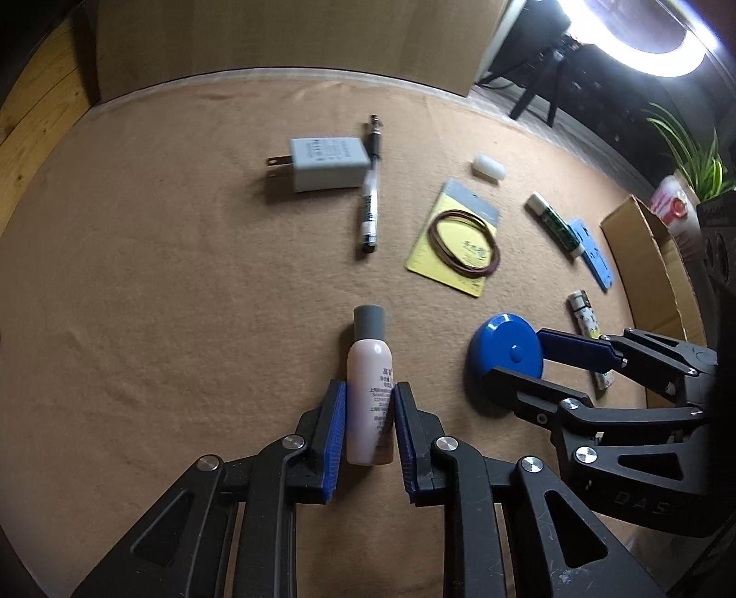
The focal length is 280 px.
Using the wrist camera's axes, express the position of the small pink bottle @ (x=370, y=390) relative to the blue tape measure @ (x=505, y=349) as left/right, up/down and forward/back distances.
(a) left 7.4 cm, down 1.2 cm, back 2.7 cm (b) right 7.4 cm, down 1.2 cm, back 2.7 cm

(a)

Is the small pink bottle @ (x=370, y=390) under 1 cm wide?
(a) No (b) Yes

(a)

